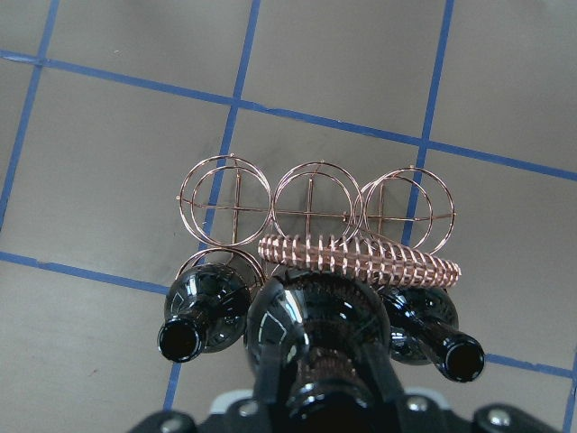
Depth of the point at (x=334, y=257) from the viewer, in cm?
I'd estimate 20 centimeters.
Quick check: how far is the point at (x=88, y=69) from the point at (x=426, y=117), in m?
About 0.42 meters apart.
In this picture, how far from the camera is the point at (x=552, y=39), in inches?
Its depth is about 21 inches.
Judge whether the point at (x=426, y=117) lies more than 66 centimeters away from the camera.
No.
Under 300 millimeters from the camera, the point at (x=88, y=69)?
No.
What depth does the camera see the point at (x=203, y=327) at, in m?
About 0.26 meters from the camera.
